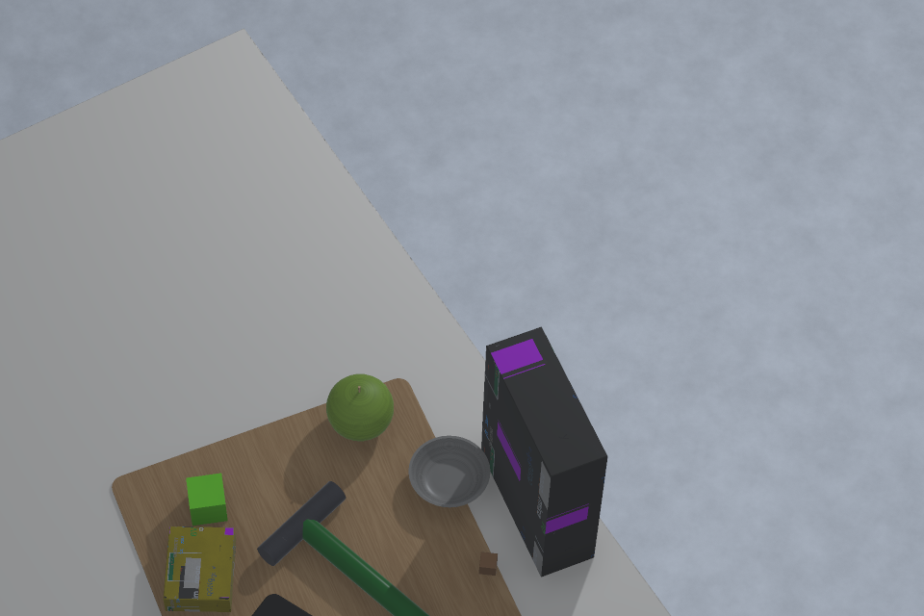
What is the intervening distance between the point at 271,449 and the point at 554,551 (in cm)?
34.6

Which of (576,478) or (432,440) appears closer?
(576,478)

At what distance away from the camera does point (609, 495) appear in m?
3.700

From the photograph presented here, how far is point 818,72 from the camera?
4145mm

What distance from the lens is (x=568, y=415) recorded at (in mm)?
2488

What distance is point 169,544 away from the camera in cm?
261.6

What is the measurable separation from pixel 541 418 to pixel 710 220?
1546mm

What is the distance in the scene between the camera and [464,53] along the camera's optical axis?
4154 mm

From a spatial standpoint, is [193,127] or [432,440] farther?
[193,127]

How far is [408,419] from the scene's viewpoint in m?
2.739

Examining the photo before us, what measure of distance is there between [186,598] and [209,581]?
30 millimetres

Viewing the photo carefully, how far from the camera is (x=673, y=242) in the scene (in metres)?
3.952

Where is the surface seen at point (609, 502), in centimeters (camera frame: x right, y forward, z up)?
(22.3, 369.3, -29.4)

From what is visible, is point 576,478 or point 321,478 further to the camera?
point 321,478

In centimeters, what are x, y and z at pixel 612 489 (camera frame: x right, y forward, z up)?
(22.8, 370.5, -27.4)

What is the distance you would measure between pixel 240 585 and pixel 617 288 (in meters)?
1.406

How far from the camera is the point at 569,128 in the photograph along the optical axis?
4072 millimetres

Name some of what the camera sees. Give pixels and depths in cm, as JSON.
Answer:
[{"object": "hammer", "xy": [334, 551], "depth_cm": 262.1}, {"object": "box", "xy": [542, 451], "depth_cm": 246.4}]
